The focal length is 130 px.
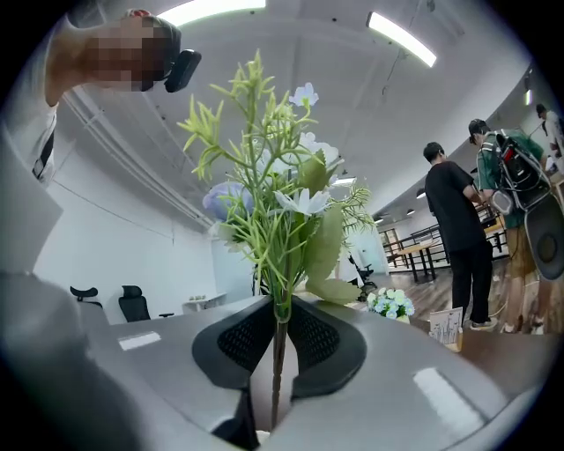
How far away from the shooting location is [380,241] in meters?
3.722

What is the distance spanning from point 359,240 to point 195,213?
188.22 inches

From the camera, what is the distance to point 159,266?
192.9cm

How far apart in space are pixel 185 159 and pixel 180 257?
2.186 metres

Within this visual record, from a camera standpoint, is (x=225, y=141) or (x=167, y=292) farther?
(x=225, y=141)

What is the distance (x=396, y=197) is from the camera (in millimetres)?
3006

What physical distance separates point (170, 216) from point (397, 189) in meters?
5.834

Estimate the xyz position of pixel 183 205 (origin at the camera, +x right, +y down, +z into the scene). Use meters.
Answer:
(-2.118, -0.495, 2.492)

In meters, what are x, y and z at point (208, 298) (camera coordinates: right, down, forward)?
(-1.741, 1.664, 2.735)

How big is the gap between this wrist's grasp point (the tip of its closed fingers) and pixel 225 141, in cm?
314.1

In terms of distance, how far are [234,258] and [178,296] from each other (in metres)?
1.769

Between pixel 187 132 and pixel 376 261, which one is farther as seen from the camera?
pixel 376 261

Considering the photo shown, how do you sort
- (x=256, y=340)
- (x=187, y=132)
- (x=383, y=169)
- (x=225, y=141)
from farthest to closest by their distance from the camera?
(x=383, y=169) > (x=225, y=141) > (x=187, y=132) > (x=256, y=340)

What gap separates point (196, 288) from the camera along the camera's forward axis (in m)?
2.800

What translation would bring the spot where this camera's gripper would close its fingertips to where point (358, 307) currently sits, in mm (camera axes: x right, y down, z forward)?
(460, 416, 548)

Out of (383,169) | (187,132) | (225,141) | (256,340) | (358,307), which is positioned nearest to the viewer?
(256,340)

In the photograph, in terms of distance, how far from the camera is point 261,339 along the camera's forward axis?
0.258 feet

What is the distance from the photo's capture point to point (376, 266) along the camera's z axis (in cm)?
357.4

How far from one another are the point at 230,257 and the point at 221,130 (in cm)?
315.7

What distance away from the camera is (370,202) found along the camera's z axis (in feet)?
13.376

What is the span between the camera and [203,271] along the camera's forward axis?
3.292 metres

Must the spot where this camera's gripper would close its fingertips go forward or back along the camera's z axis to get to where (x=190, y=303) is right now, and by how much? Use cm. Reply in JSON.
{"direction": "forward", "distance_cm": 228.7}

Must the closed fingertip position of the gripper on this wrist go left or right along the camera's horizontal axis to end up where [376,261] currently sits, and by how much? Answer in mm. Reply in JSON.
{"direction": "right", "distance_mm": 3012}

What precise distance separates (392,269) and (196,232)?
6.239m

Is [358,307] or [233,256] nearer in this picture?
[358,307]

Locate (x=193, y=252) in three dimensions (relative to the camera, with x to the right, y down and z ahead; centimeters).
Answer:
(-234.7, 63.8, 315.3)

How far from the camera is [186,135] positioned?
183.5cm
